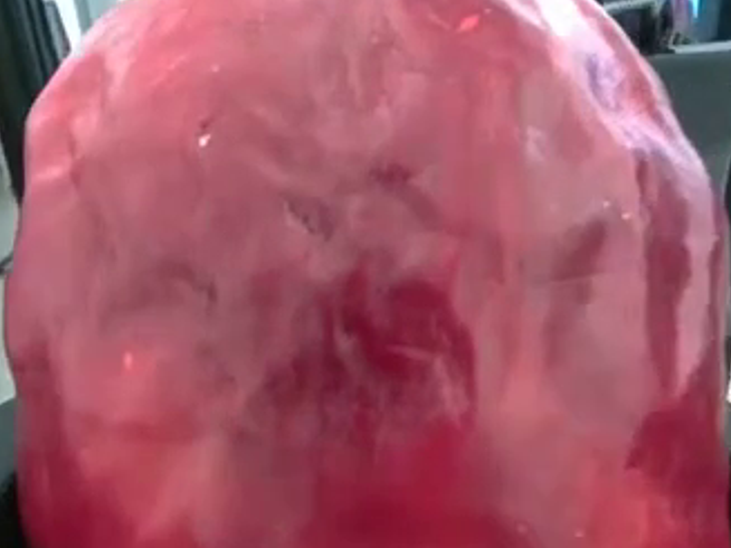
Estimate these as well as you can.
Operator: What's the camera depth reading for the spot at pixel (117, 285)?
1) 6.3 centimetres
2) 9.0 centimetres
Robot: 1
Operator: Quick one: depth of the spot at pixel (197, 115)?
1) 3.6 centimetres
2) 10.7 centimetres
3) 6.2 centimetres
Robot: 3
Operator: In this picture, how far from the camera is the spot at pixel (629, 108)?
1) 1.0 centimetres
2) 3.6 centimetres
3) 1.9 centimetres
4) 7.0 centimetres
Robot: 4
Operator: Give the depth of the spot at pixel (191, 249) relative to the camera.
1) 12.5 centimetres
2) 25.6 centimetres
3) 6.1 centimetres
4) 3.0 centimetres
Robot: 3
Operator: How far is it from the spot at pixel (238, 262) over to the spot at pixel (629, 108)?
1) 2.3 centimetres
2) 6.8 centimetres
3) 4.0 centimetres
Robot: 3
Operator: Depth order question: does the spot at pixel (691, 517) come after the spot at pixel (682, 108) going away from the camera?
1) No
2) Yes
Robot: 1
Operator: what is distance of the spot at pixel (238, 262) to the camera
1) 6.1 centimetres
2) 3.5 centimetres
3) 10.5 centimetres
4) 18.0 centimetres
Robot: 1
